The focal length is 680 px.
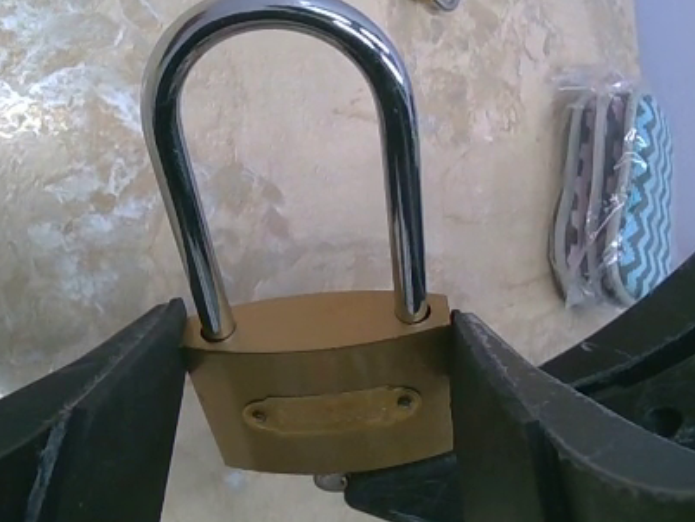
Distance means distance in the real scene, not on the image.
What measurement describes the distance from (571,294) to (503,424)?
364 millimetres

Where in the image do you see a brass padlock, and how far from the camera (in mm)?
[317, 396], 139 mm

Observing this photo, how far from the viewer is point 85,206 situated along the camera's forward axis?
20.2cm

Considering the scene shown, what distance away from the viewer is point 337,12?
102 millimetres

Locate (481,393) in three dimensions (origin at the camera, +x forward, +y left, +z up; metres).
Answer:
(0.120, -0.023, -0.023)

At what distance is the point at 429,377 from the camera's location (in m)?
0.141

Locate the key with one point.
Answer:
(337, 483)

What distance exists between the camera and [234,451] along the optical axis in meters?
0.148

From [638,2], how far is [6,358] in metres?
0.652

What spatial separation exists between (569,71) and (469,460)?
15.36 inches

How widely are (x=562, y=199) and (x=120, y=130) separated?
12.95 inches

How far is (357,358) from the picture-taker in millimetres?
136

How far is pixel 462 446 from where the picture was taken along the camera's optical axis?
0.143m

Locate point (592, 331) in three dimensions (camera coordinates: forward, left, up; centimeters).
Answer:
(51.1, -18.5, -5.3)

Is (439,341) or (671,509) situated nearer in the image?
(671,509)

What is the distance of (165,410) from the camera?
0.137 meters

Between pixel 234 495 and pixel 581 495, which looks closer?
pixel 581 495

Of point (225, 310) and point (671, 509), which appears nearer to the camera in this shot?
point (671, 509)

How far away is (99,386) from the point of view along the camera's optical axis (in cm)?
10.2
